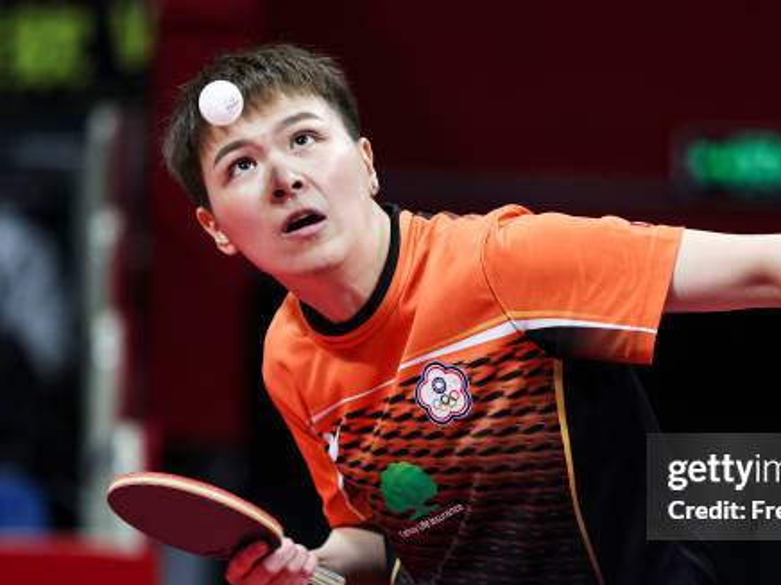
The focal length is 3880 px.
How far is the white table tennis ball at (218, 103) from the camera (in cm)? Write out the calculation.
Edges: (221, 80), (221, 127)
Physical size ≈ 5.6 cm
Size in pixels = 127 − 80 = 47 px
Depth = focal length × physical size / size in pixels = 3880 × 5.6 / 47 = 462.3 cm
